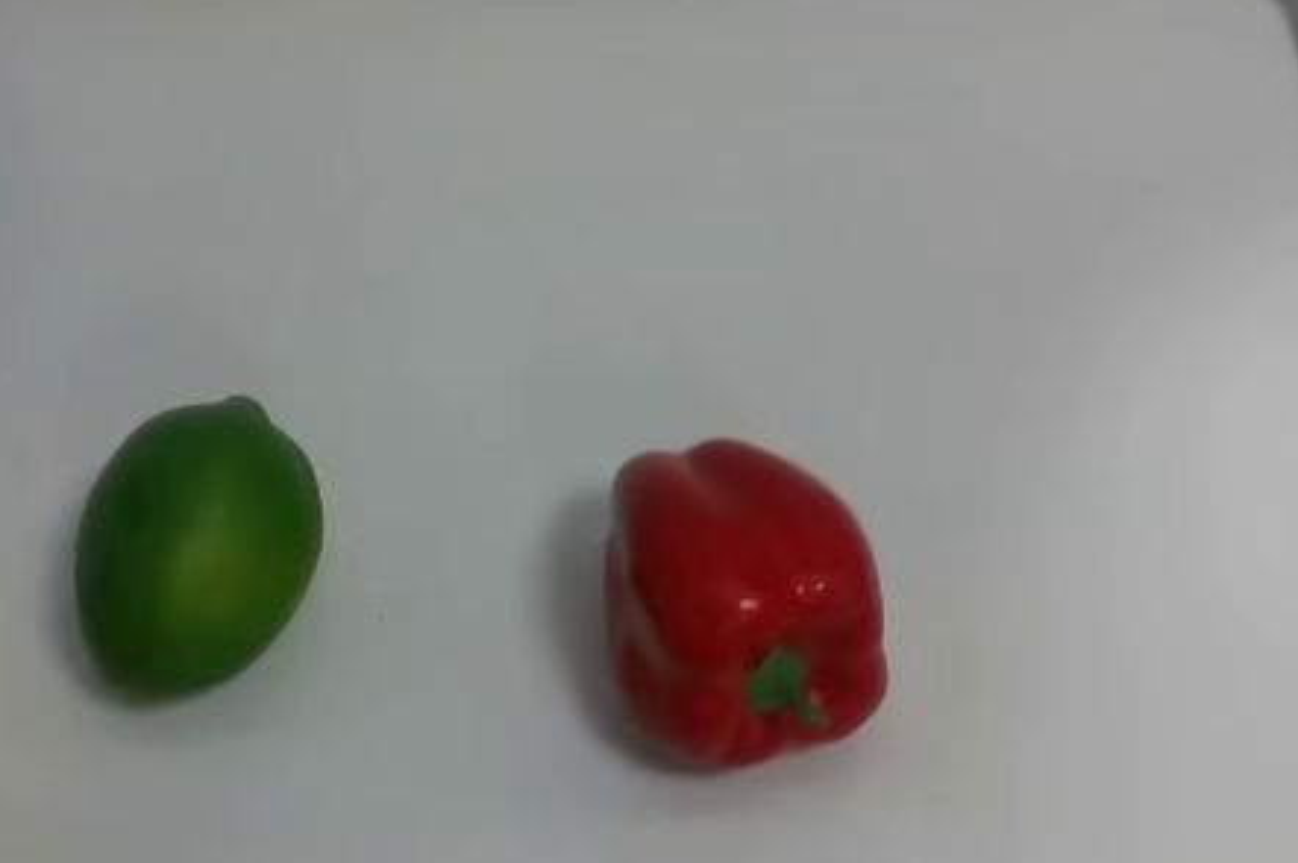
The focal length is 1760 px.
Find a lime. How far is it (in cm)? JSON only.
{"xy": [204, 518], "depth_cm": 45.7}
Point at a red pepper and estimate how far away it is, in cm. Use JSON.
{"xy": [747, 620], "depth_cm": 43.9}
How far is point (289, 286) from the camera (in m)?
0.566
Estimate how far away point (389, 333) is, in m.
0.557
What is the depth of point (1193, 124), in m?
0.607
